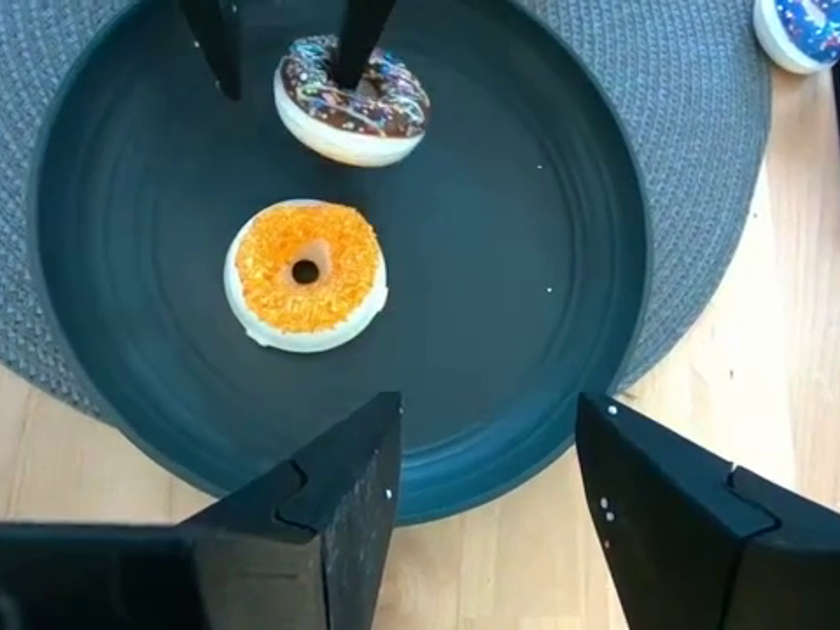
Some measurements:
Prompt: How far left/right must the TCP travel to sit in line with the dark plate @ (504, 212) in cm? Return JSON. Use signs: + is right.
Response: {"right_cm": 1.7}

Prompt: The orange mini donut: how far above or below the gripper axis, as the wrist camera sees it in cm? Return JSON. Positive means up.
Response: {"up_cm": 1.3}

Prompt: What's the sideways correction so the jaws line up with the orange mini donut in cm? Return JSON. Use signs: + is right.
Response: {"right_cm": -4.8}

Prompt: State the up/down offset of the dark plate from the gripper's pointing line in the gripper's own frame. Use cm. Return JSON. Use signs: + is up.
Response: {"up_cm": 2.1}

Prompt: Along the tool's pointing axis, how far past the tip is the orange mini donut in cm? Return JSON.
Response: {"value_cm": 7.1}

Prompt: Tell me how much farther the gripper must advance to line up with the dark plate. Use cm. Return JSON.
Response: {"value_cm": 11.7}

